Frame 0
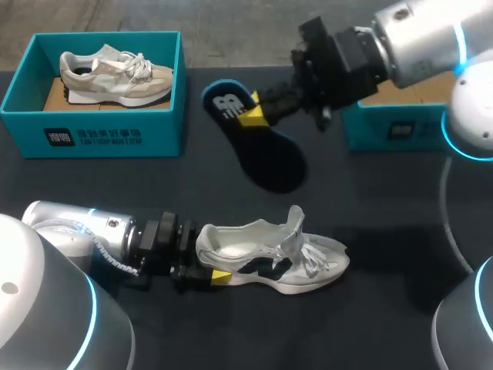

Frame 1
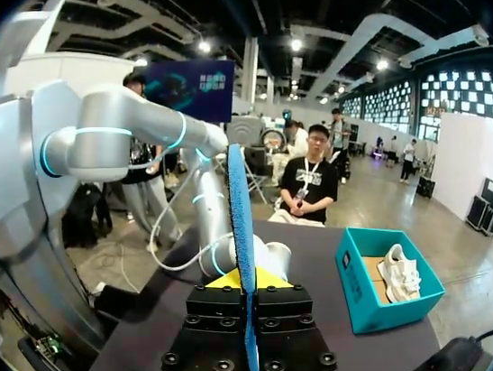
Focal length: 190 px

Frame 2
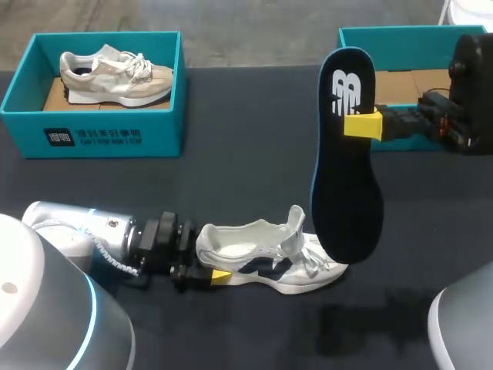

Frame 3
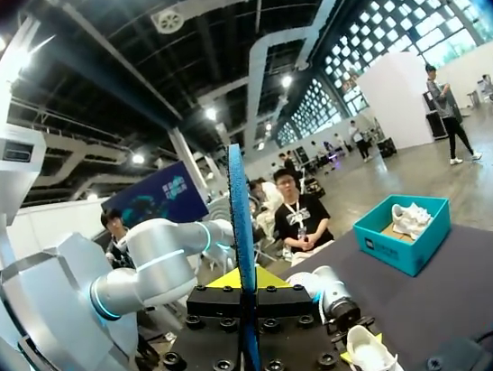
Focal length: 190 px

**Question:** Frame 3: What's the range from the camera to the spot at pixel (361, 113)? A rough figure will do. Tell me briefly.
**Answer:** Maybe 19 feet.

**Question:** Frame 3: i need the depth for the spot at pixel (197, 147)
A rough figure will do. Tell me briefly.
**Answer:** Maybe 24 feet.

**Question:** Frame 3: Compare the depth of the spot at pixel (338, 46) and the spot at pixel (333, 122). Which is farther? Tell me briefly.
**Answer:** Probably the spot at pixel (333, 122).

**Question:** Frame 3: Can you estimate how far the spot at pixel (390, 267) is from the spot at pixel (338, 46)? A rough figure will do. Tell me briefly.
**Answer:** approx 25 feet

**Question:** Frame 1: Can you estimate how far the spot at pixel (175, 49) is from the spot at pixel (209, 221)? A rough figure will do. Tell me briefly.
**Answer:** Straight line: 24 feet.

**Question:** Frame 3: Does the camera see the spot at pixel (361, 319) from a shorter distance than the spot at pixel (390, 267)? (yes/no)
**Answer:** yes

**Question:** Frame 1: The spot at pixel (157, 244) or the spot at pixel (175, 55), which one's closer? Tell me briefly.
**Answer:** It's the spot at pixel (157, 244).

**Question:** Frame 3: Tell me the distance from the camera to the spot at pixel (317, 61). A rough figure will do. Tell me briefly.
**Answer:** Somewhere near 20 feet.

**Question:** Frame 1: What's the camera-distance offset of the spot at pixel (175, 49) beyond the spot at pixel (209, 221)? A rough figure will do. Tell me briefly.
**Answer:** Roughly 16 feet farther from the camera.

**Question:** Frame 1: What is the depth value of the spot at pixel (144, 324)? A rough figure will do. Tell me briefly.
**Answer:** The depth is 1 foot.

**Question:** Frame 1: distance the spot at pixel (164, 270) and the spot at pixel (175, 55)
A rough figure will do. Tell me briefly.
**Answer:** Best guess: 24 feet.

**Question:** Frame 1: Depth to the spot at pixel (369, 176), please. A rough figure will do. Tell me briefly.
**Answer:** About 16 feet.

